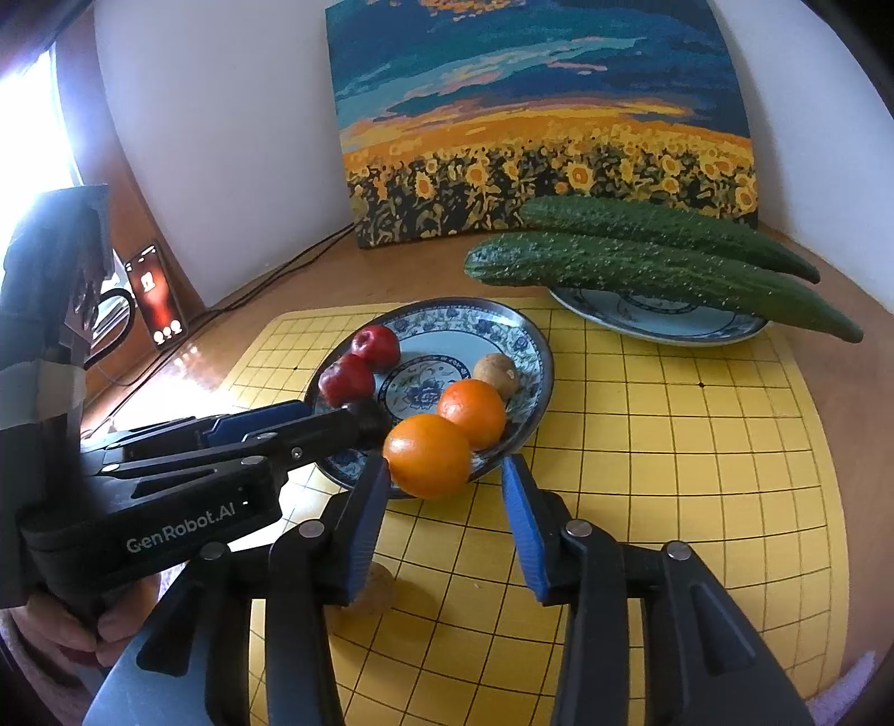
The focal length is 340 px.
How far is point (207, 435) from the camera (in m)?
0.129
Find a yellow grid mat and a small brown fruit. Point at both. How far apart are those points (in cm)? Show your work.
Yellow grid mat: pixel (671, 447), depth ≈ 13.7 cm
Small brown fruit: pixel (496, 376), depth ≈ 16.8 cm
Difference across the image ≈ 9.1 cm
Depth difference = 16.8 - 13.7 = 3.1 cm
Total distance = sqrt(difference across the image^2 + depth difference^2) = sqrt(9.1^2 + 3.1^2) = 9.6 cm
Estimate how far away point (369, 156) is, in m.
0.346
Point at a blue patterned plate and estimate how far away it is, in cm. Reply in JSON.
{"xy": [502, 328], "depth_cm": 21.4}
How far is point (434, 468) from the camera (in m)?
0.121
